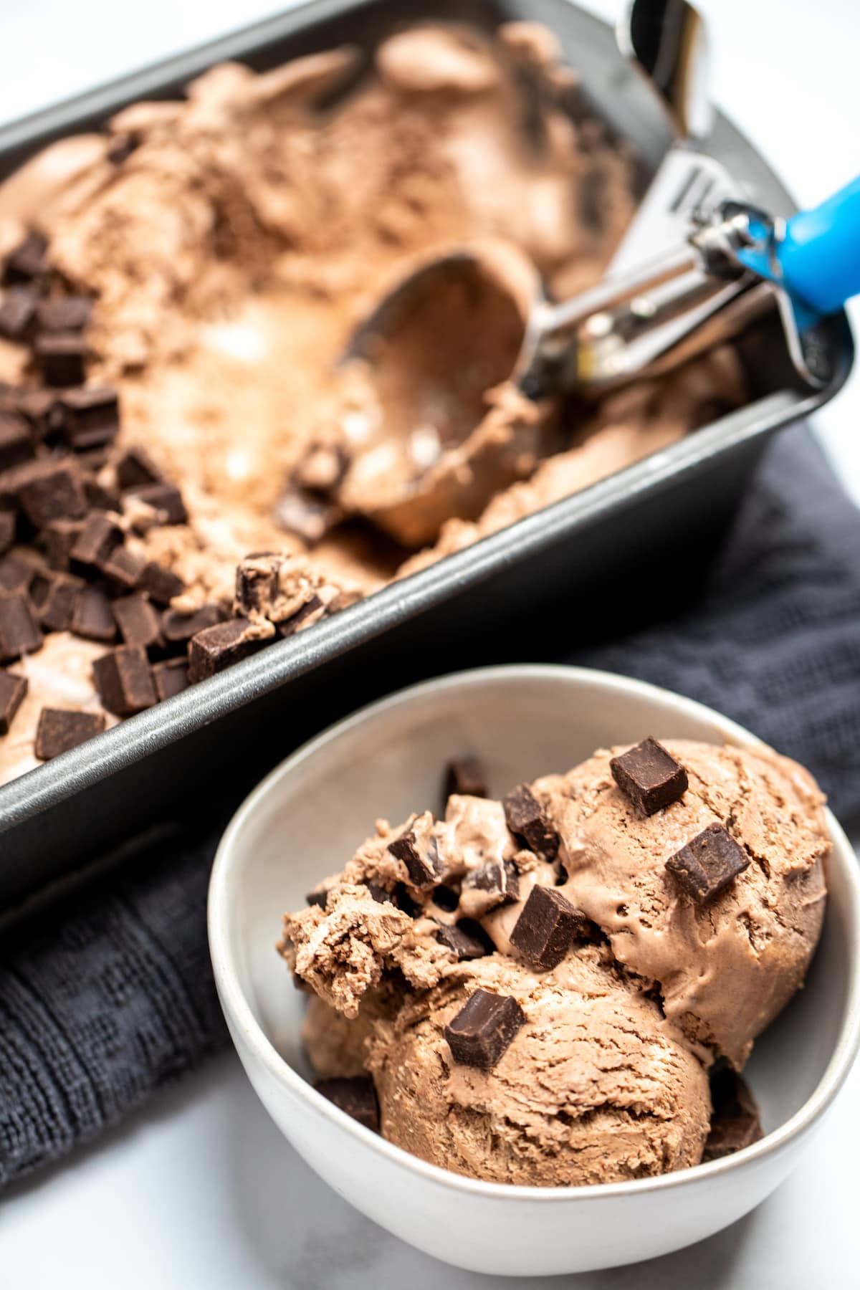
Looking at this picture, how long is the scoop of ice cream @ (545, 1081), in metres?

0.055 m

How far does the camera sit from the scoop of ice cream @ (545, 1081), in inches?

11.5 in

